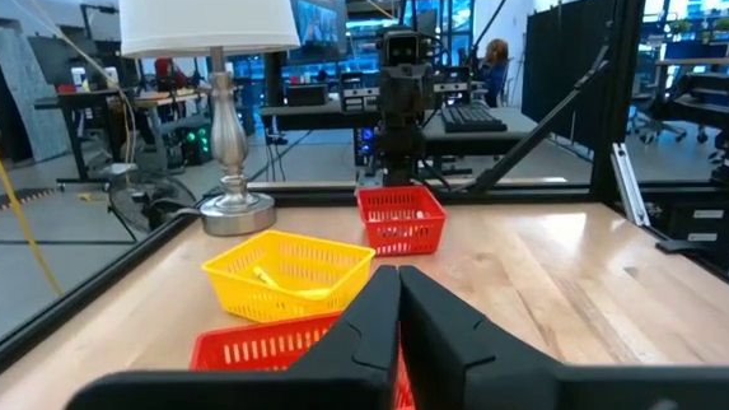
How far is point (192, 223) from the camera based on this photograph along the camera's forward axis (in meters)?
0.708

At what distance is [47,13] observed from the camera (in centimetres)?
430.9

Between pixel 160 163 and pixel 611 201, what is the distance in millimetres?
3723

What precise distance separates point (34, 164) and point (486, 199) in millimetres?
5300

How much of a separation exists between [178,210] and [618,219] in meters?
0.739

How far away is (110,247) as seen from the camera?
2.553 metres

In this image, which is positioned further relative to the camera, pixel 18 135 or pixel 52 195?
pixel 18 135

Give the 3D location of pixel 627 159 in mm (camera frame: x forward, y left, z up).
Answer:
(697, -440, 75)

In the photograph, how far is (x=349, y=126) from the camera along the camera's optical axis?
1.166 metres

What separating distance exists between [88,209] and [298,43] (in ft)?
11.308

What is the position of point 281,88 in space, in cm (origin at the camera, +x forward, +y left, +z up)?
(118.3, 23.9, 33.5)

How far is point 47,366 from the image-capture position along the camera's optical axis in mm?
366

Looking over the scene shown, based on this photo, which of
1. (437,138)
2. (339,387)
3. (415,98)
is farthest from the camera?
(437,138)

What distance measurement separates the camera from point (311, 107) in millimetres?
1169

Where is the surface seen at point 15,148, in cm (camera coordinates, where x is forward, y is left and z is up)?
(436.2, 381.8, 62.0)

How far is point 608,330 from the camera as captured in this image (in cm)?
39.5

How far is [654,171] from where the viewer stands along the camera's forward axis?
3.196 meters

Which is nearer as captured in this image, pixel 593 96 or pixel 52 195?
pixel 593 96

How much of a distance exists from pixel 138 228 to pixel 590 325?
2769 millimetres

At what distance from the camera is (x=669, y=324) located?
404mm

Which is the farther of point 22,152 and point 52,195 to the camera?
point 22,152

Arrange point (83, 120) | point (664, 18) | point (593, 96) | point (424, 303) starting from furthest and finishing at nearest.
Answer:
point (664, 18)
point (83, 120)
point (593, 96)
point (424, 303)
